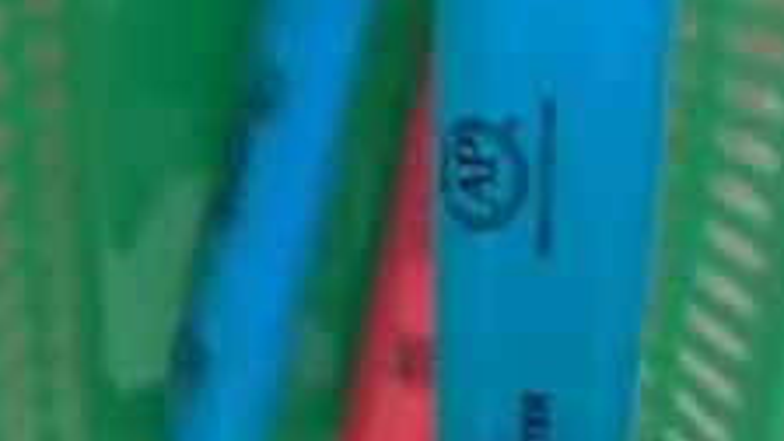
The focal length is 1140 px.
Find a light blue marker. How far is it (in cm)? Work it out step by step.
Position in the image: (523, 243)
Opposite edges: (434, 363), (637, 365)
Size in the image = sqrt((637 - 434)^2 + (365 - 363)^2) = 203 px
True size ≈ 1.6 cm
Distance from the camera = focal length * true size / size in the image = 1140 * 1.6 / 203 = 9.0 cm
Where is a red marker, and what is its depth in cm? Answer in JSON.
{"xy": [400, 327], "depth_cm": 18.2}
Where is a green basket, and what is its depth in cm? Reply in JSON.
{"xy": [768, 176], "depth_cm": 15.4}
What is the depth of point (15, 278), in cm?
15.0
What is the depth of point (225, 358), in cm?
18.0
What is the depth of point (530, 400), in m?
0.087
